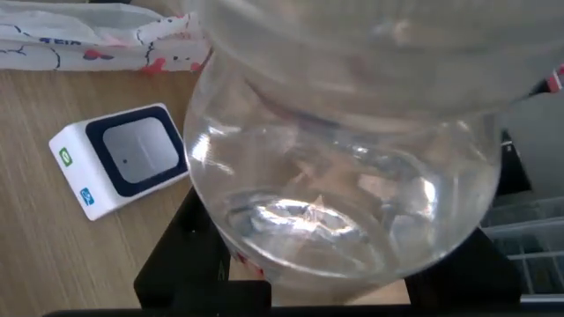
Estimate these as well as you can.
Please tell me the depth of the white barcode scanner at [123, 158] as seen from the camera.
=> 30.4 cm
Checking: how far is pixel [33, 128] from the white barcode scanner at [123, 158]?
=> 9.3 cm
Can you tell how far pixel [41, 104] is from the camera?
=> 30.4 cm
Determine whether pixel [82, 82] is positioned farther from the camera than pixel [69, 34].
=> Yes
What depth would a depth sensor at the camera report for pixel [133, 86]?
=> 38.0 cm
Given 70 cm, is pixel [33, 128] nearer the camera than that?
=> Yes
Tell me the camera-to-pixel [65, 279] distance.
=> 25.4 cm
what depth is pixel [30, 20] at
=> 26.5 cm
